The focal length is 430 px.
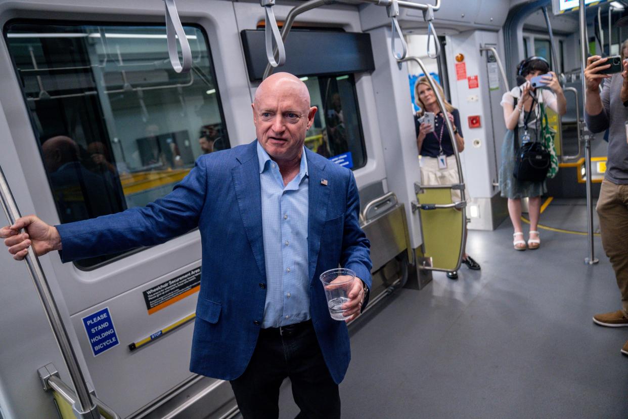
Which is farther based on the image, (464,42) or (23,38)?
(464,42)

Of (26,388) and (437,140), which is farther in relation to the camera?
(437,140)

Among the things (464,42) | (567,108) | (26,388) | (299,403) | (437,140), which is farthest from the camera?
(567,108)

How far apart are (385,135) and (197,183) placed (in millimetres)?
2569

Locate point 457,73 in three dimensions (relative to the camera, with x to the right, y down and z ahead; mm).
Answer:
(1764, -1671, 5352)

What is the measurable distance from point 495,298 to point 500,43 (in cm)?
372

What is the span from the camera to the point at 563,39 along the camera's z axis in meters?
10.1

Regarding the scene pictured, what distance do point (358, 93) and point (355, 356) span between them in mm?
2136

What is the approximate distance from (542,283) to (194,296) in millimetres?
2980

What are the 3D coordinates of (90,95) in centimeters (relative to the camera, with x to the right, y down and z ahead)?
(-112, -57, 217)

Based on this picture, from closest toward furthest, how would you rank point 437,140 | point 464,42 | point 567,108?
1. point 437,140
2. point 464,42
3. point 567,108

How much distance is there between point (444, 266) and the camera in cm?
393

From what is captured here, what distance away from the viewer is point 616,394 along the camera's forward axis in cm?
236

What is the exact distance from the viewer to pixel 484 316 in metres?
3.43

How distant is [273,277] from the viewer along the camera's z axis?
161cm

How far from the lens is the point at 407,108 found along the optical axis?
12.6 feet

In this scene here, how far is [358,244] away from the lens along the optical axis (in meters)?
1.85

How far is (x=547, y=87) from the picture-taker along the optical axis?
4.00 metres

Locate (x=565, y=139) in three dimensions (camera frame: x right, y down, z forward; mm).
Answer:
(3972, -1106, 6867)

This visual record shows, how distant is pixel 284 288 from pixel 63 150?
1292mm

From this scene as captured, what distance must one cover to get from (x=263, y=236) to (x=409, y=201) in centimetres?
254

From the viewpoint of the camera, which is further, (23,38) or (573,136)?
(573,136)

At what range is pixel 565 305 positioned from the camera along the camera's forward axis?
338 centimetres
